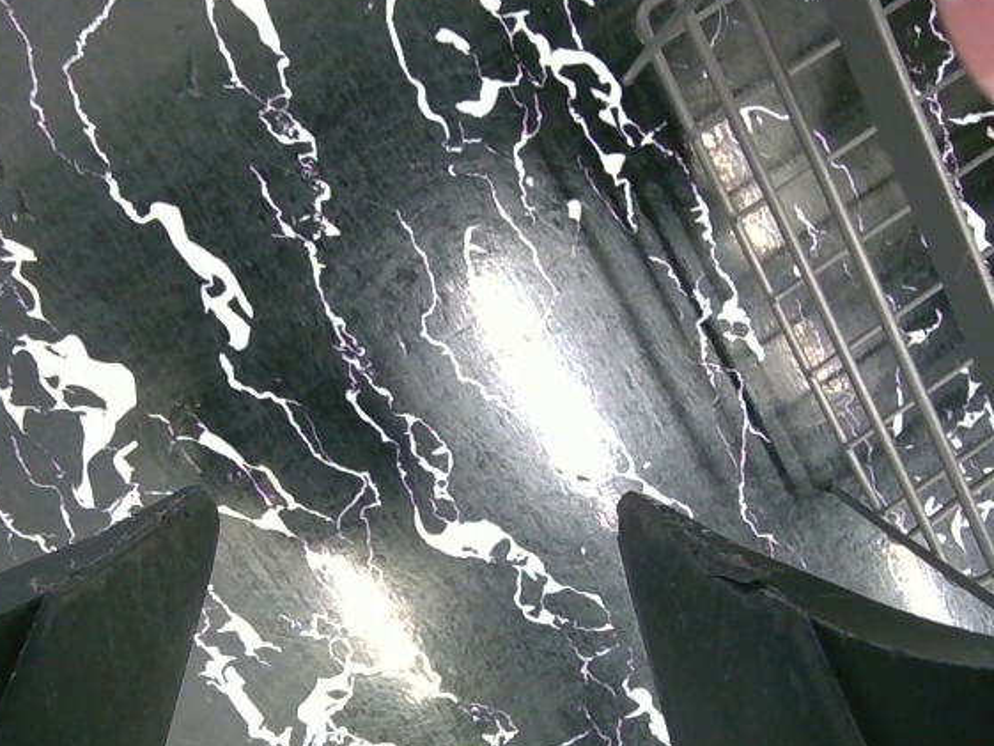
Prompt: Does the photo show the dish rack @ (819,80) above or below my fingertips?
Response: Above.

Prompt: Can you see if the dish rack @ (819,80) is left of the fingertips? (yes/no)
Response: No.

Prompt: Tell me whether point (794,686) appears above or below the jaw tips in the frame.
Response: Below.

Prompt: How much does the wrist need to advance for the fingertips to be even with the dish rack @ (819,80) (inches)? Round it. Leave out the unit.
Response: 7

